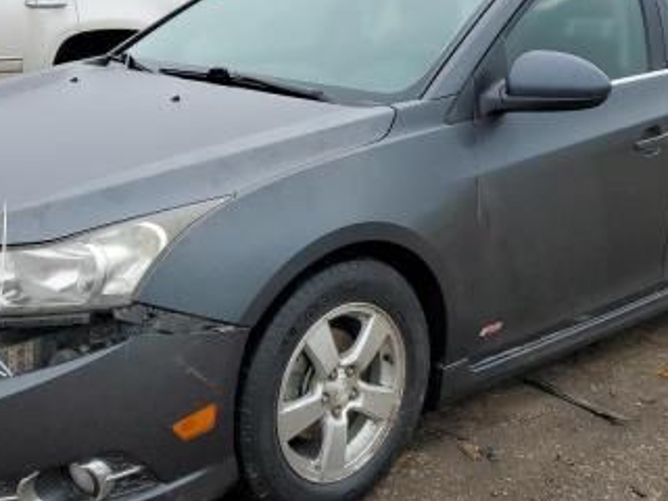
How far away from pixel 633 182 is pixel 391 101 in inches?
41.8

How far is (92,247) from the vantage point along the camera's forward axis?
254 cm

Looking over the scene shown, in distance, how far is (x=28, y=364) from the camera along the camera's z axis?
2.50 m

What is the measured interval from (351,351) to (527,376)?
1.35m

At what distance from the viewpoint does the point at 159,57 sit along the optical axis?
395 cm

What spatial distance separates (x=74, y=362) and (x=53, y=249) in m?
0.27

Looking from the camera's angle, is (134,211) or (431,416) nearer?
(134,211)

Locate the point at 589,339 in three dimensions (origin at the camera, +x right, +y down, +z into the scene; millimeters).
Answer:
(889, 309, 3820)

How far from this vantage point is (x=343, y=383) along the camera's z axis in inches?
117

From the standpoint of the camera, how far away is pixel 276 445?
111 inches

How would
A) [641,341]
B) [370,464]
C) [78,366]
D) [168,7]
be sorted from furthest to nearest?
[168,7]
[641,341]
[370,464]
[78,366]

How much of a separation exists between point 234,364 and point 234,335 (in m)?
0.08

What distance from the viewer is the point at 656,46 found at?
4050 millimetres

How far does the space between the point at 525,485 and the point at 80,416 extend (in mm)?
1453

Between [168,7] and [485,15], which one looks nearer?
[485,15]

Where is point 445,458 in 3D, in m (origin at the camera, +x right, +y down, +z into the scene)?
(0.35, 0.66, 3.45)

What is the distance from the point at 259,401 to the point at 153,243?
0.49 metres

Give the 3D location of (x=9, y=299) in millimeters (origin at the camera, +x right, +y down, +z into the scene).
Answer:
(-748, 113, 2494)

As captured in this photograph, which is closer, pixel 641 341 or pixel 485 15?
pixel 485 15

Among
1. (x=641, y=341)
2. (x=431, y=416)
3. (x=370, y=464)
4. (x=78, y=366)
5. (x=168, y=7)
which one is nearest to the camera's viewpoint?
(x=78, y=366)

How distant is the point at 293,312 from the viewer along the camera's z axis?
9.12 ft

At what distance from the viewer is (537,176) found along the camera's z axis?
3.44m

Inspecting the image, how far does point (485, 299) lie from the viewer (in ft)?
10.9
